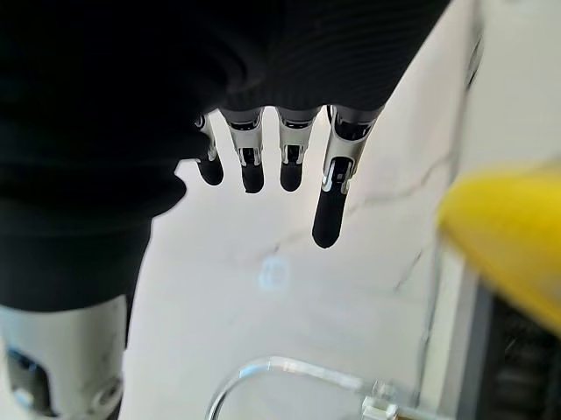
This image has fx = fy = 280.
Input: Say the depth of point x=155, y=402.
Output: 21.3 inches
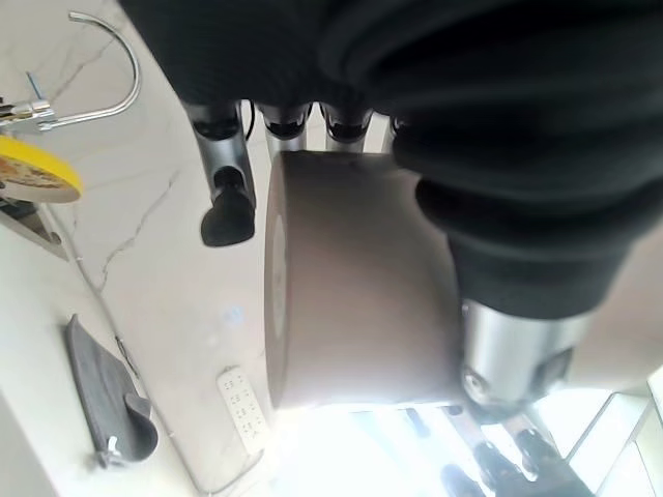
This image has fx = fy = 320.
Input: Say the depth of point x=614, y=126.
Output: 1.7 inches
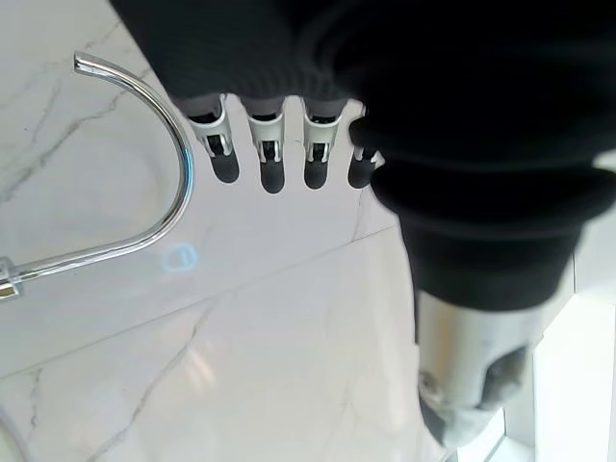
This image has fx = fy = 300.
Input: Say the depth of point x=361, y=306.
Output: 29.8 inches
